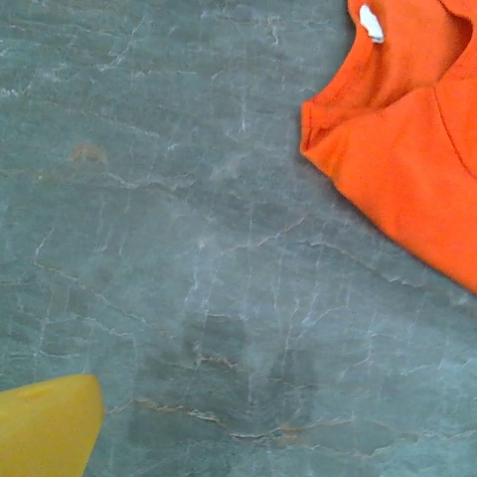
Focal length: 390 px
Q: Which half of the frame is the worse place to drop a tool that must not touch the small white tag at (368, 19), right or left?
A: right
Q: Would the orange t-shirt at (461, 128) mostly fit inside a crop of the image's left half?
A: no
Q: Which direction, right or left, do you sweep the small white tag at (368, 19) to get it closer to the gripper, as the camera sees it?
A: left
